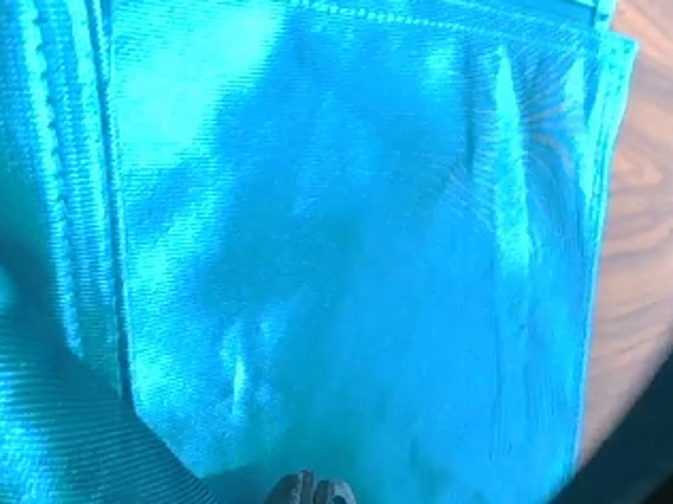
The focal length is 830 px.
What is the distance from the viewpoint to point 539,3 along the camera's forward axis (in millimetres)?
208

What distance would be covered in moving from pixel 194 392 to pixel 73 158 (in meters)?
0.044

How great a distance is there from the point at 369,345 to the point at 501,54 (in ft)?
0.249

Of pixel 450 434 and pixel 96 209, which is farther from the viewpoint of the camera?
pixel 450 434

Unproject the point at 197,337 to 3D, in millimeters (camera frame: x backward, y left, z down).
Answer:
(-131, 22, 14)

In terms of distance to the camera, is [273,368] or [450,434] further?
[450,434]

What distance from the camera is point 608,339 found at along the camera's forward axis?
277mm

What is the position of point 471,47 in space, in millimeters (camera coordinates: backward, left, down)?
(-187, -30, -44)

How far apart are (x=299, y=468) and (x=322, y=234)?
0.147 feet

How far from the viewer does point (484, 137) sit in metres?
0.195

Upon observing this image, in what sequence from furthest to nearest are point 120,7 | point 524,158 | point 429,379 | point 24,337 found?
point 524,158, point 429,379, point 120,7, point 24,337

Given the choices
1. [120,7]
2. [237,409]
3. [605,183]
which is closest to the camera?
[120,7]

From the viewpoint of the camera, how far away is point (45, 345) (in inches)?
3.88

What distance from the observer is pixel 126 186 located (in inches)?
4.66

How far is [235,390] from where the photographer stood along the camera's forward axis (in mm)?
139

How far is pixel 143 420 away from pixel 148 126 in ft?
0.140

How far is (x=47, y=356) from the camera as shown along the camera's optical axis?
0.098 m

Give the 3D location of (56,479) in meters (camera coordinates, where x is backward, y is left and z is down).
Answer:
(-0.093, 0.032, 0.026)

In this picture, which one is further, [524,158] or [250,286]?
[524,158]

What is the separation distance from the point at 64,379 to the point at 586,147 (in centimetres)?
18.0

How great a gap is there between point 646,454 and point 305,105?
90mm

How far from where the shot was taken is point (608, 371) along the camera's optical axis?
0.924 feet

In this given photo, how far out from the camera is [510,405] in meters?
0.224
